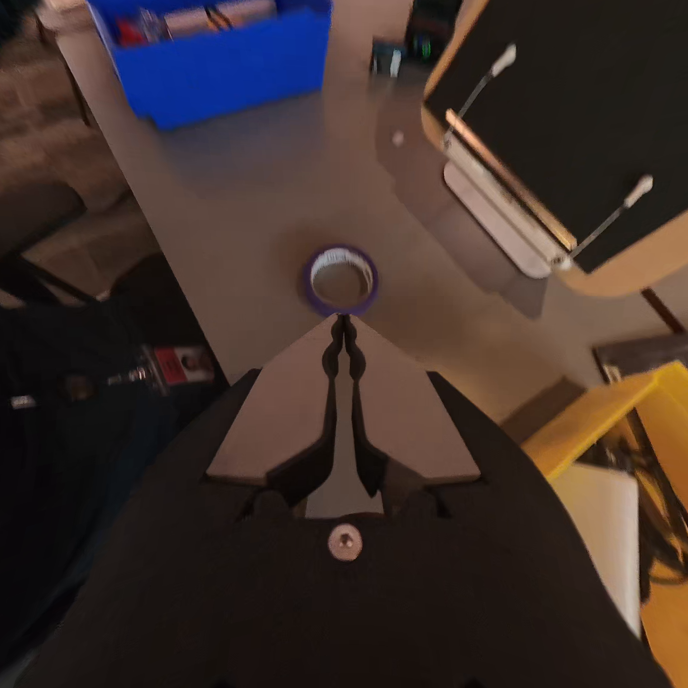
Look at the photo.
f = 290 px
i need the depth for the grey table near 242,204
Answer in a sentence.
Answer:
In camera coordinates, the grey table near 242,204 has a depth of 40.8 cm.
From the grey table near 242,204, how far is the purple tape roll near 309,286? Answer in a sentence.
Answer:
Taking depth into account, the grey table near 242,204 and the purple tape roll near 309,286 are 16.7 cm apart.
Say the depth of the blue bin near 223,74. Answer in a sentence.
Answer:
From where the picture was taken, the blue bin near 223,74 is about 39.0 cm away.
